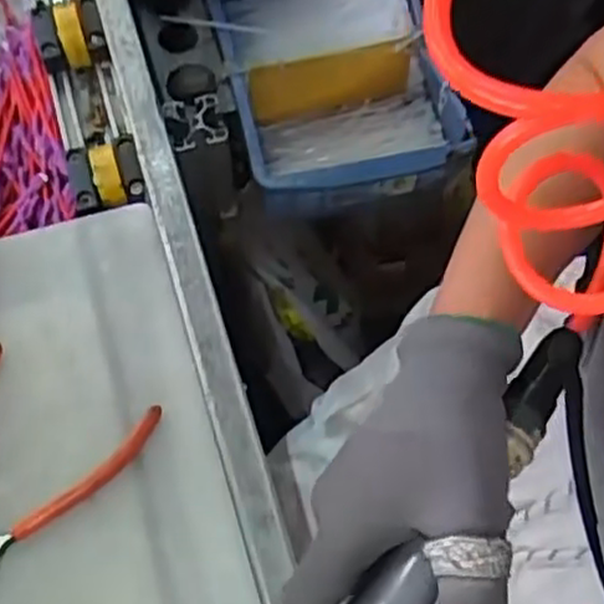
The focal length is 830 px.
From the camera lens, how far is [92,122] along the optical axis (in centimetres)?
64.2

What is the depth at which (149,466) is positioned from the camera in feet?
1.572

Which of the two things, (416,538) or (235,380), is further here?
(235,380)

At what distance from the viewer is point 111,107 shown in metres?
0.620

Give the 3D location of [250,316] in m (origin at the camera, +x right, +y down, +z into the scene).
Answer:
(-0.059, 0.016, 0.949)

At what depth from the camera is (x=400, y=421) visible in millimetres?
341

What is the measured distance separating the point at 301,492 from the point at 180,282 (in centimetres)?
18.6

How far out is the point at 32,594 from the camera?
0.439 metres

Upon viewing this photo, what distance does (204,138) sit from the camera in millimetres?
579

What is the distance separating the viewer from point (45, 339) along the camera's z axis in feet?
1.665

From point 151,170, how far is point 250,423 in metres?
0.185

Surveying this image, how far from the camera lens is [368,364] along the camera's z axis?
601mm

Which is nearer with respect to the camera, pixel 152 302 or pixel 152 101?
pixel 152 302

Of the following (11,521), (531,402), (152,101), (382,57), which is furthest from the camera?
(382,57)

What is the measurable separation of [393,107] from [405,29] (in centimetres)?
6.2

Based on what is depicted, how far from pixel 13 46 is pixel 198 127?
7.62 inches

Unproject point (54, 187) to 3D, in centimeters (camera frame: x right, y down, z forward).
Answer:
(-17.9, -8.3, 60.7)

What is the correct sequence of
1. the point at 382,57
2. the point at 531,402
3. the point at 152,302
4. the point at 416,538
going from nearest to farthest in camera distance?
the point at 416,538 < the point at 531,402 < the point at 152,302 < the point at 382,57

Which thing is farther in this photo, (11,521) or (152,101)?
(152,101)

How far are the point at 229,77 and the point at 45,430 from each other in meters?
0.296

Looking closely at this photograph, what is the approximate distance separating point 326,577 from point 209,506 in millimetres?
155

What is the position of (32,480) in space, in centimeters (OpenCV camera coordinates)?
(-15.0, 10.0, 46.4)

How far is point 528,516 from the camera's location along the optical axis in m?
0.446
